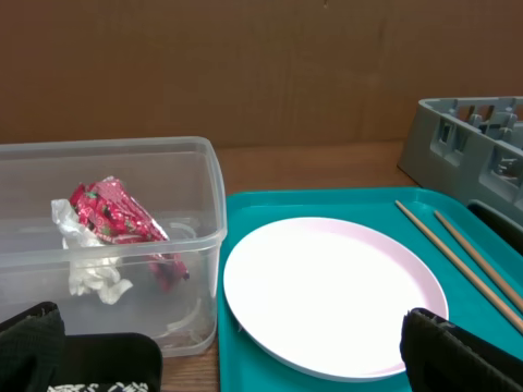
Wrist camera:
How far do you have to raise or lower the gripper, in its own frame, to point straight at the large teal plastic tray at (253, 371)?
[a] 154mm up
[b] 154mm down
b
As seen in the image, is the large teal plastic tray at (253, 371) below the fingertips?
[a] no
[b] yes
b
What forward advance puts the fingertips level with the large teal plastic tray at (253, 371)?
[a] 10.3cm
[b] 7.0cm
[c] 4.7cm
a
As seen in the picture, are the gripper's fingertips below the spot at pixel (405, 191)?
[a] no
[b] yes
b
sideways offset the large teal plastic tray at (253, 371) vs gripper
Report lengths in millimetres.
14mm to the right
